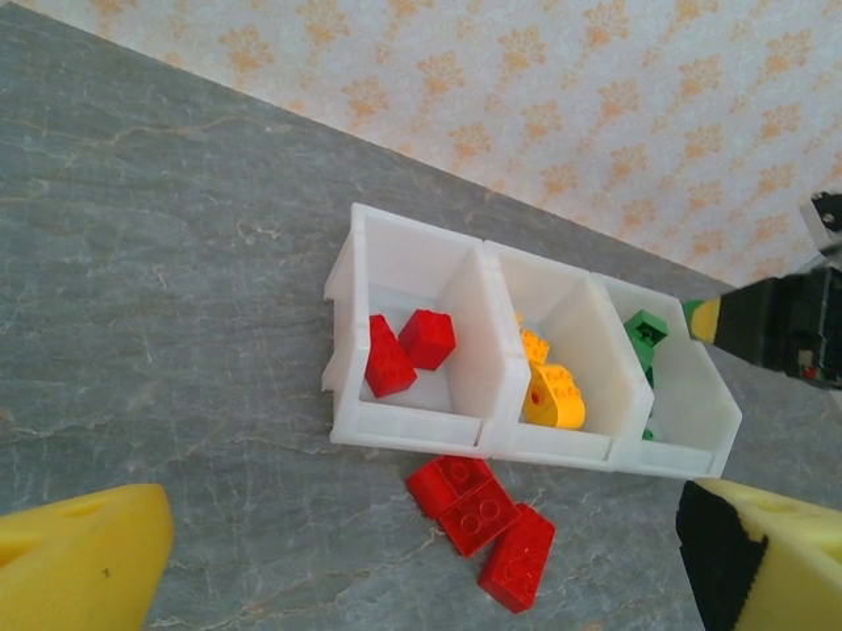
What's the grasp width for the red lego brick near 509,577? 3.5 centimeters
